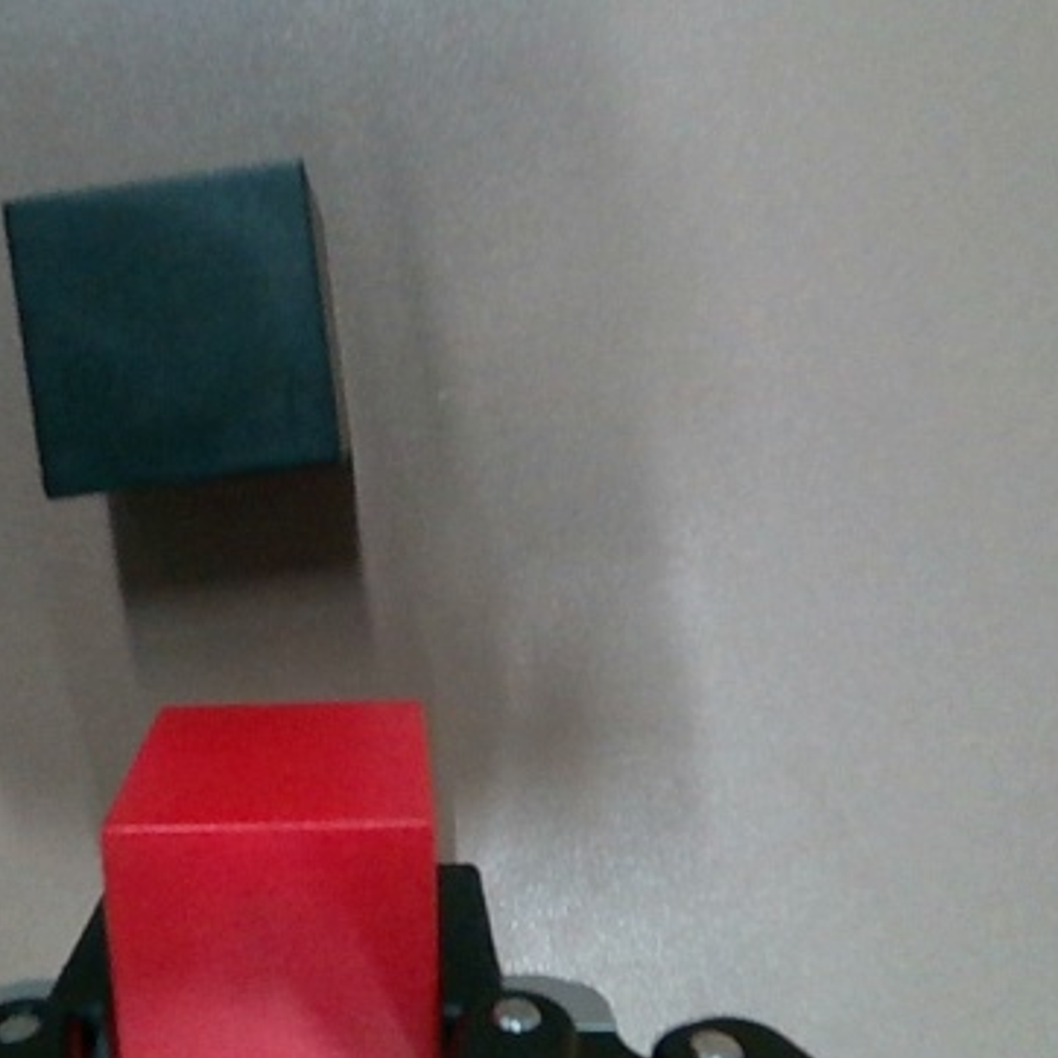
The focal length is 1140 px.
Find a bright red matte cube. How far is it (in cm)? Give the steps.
Pixel: (267, 831)
Edges: (105, 914), (435, 902)
Size in the image = sqrt((435 - 105)^2 + (914 - 902)^2) = 330 px
Real size: about 3.6 cm
Depth = focal length * real size / size in the image = 1140 * 3.6 / 330 = 12.4 cm
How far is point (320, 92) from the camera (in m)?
0.157
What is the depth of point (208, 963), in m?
0.124
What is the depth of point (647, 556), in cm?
16.1
